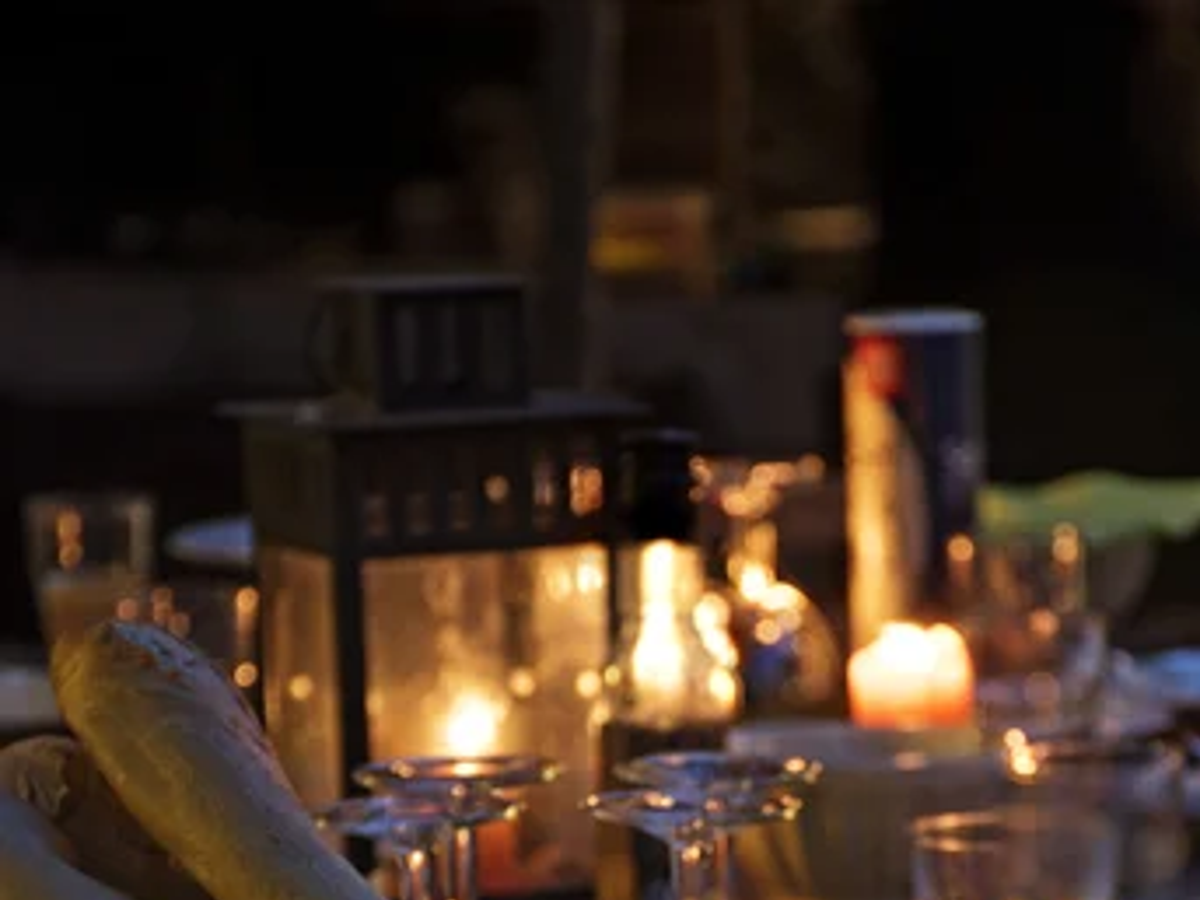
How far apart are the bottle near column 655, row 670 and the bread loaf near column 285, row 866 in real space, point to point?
0.59 m
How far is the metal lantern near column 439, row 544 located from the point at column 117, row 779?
0.50 m
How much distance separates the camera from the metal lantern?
2.36 m
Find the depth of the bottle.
2.40 m
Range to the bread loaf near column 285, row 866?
1.83 m
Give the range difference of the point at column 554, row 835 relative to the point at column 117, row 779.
0.51 m
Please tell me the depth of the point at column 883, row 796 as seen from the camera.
2.53 m
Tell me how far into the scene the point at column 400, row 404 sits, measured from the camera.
2.40 m
